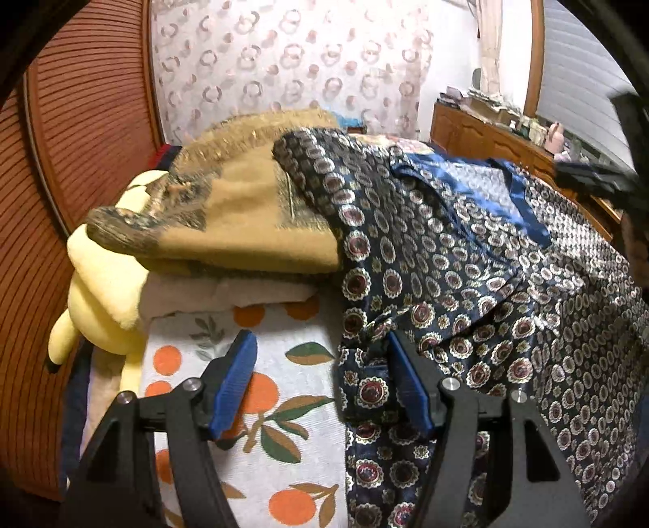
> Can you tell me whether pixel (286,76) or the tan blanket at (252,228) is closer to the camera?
The tan blanket at (252,228) sits closer.
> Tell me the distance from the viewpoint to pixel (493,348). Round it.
It's roughly 12 cm from the lens.
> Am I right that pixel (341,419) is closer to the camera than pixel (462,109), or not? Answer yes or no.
yes
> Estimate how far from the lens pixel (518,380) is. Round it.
Looks like 9 cm.
